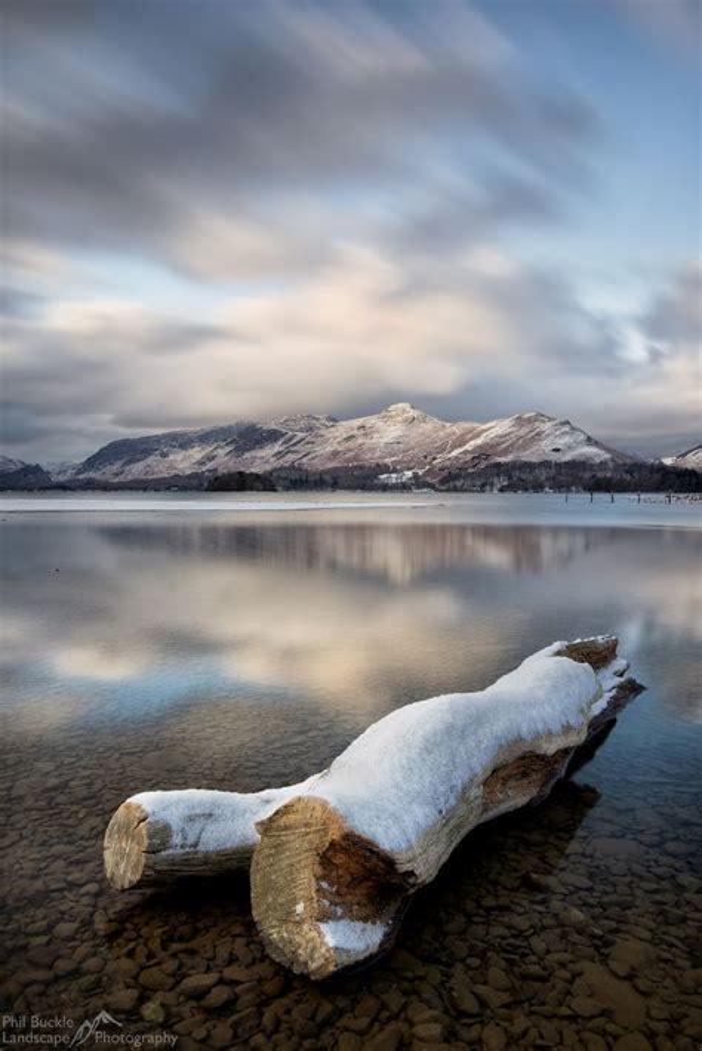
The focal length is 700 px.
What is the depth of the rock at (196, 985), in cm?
540.4
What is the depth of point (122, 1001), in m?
5.22
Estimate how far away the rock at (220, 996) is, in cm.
528.9
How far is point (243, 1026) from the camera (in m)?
5.07
